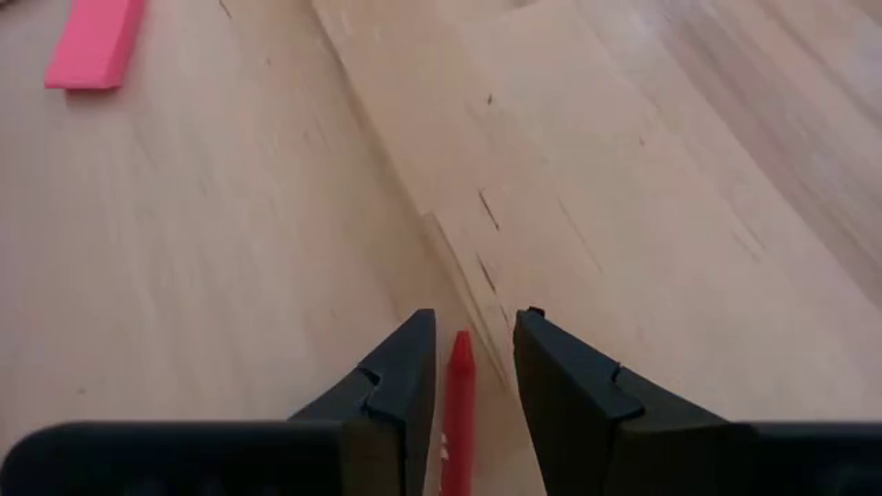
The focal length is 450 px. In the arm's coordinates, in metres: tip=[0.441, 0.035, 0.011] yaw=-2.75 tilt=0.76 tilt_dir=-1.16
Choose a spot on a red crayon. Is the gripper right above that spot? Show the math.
Red crayon: at (455, 400)
Going straight down, the gripper lands at: (475, 342)
Offset right in the picture ≈ -0.006 m
Offset up in the picture ≈ -0.016 m
Picture right, in the arm's axes = (cos(yaw), sin(yaw)) = (cos(-2.75), sin(-2.75)) = (-0.924, -0.382)
Picture up, in the arm's axes = (-sin(yaw), cos(yaw)) = (0.382, -0.924)
Move = offset right × picture right + offset up × picture up = -0.006 × (-0.924, -0.382) + (-0.016) × (0.382, -0.924) = (-0.001, 0.017) m
Target = tip + move = (0.441, 0.035) + (-0.001, 0.017) = (0.440, 0.052) m
Length of the move = √((-0.001)² + 0.017²) = 0.017 m
Lined up (within 0.02 m)? 0.017 < 0.02, so yes
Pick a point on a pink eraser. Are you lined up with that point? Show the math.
Pink eraser: at (94, 40)
Going straight down, the gripper lands at: (475, 342)
Offset right in the picture ≈ -0.132 m
Offset up in the picture ≈ 0.103 m
Picture right, in the arm's axes = (cos(yaw), sin(yaw)) = (cos(-2.75), sin(-2.75)) = (-0.924, -0.382)
Picture up, in the arm's axes = (-sin(yaw), cos(yaw)) = (0.382, -0.924)
Move = offset right × picture right + offset up × picture up = -0.132 × (-0.924, -0.382) + 0.103 × (0.382, -0.924) = (0.161, -0.045) m
Target = tip + move = (0.441, 0.035) + (0.161, -0.045) = (0.602, -0.010) m
Length of the move = √(0.161² + (-0.045)²) = 0.167 m
Lined up (within 0.02 m)? 0.167 ≥ 0.02, so no
